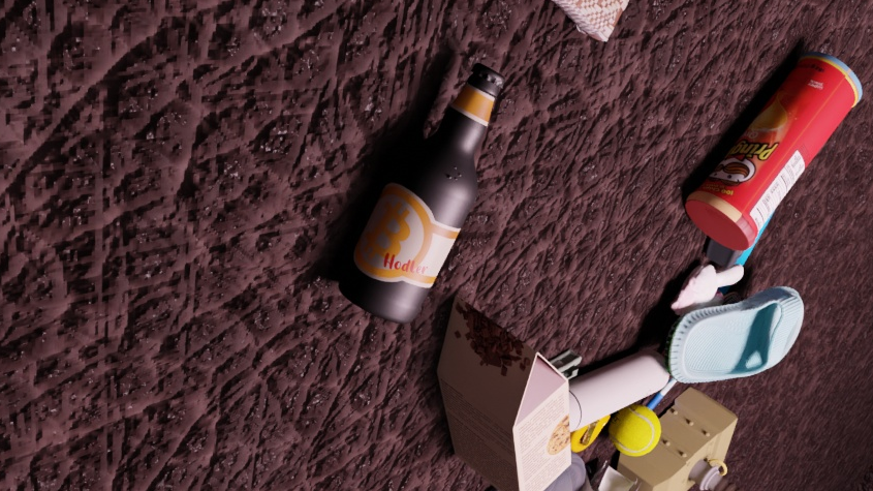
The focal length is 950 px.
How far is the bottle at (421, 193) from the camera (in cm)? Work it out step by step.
Edges: (490, 68), (369, 313)
Real size across the view ≈ 18.8 cm
Apparent size = √((490 − 369)² + (313 − 68)²) = 273 px
Distance = focal length × real size ÷ apparent size = 950 × 18.8 ÷ 273 = 65.4 cm
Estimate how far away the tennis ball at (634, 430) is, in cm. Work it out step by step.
Edges: (607, 429), (661, 429)
Real size across the view ≈ 6.8 cm
Apparent size = 661 − 607 = 54 px
Distance = focal length × real size ÷ apparent size = 950 × 6.8 ÷ 54 = 119.6 cm
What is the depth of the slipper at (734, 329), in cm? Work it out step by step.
Edges: (666, 358), (803, 319)
Real size across the view ≈ 17.7 cm
Apparent size = √((803 − 666)² + (358 − 319)²) = 142 px
Distance = focal length × real size ÷ apparent size = 950 × 17.7 ÷ 142 = 118.4 cm
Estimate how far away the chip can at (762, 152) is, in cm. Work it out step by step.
Edges: (839, 59), (707, 236)
Real size across the view ≈ 24.0 cm
Apparent size = √((839 − 707)² + (236 − 59)²) = 221 px
Distance = focal length × real size ÷ apparent size = 950 × 24.0 ÷ 221 = 103.2 cm
